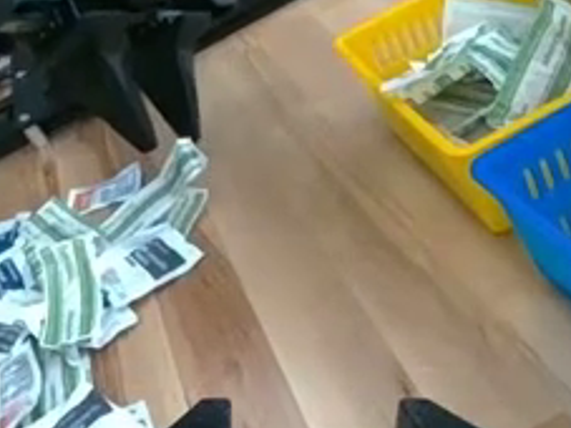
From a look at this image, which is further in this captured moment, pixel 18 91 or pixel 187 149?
pixel 18 91

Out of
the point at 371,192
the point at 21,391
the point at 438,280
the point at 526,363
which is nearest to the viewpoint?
the point at 526,363

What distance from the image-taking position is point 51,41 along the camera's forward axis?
1.458ft

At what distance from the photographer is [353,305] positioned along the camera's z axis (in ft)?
1.176

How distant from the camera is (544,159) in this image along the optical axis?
0.314m

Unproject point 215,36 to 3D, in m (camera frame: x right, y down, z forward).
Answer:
(-0.058, -0.142, 0.668)

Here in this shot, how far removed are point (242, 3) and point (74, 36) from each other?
260mm

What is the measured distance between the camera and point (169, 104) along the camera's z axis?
497 mm

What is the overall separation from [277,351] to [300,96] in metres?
0.228

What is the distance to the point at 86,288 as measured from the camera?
44.0 centimetres

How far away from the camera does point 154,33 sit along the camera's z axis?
50.1cm

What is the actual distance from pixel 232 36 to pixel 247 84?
0.320 ft

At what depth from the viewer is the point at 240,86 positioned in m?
0.585

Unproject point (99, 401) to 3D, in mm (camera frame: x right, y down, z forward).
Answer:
(-85, 86, 362)

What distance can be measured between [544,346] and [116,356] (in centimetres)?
20.2

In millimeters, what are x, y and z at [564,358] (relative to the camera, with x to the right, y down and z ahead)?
(100, 52, 294)

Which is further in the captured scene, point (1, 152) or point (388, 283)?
point (1, 152)

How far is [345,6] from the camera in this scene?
0.622 metres

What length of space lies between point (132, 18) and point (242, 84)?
0.384ft

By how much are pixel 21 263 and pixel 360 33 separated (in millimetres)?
243

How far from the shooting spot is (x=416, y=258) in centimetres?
36.9

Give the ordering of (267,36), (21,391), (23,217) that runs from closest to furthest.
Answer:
(21,391) < (23,217) < (267,36)

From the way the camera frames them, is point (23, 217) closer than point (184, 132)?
No
